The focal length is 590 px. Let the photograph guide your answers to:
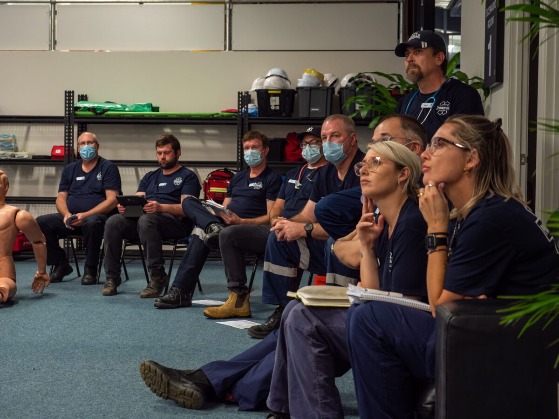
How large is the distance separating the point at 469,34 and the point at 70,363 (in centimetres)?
347

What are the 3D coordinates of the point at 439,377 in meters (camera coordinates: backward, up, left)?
(-1.37, -0.39, -0.37)

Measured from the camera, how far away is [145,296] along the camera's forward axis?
4.62 m

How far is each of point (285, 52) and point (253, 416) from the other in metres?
5.70

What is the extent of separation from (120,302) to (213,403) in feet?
7.69

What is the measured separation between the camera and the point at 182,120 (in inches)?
268

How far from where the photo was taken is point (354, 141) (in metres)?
3.54

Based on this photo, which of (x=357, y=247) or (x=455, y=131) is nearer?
(x=455, y=131)

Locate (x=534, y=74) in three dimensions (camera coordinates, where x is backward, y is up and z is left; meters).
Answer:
(-3.29, 0.75, -1.42)

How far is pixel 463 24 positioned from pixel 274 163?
2.67 m

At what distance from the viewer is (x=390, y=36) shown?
713 cm

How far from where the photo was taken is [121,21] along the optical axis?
24.1 ft

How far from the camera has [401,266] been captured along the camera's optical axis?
1725 millimetres

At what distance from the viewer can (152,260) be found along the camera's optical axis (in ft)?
15.4

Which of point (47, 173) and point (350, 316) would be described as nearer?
point (350, 316)

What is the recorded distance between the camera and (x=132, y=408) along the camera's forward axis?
225 cm

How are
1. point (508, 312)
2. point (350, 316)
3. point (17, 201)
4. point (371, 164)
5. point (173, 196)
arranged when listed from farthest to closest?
1. point (17, 201)
2. point (173, 196)
3. point (371, 164)
4. point (350, 316)
5. point (508, 312)

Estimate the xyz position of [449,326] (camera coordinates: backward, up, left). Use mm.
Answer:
(-1337, -264, -385)

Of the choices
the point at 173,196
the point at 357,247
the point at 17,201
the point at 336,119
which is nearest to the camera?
the point at 357,247

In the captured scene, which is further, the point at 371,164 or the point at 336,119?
the point at 336,119

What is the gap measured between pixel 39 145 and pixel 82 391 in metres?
5.54

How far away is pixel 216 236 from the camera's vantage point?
4.23 meters

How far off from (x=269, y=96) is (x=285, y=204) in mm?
2661
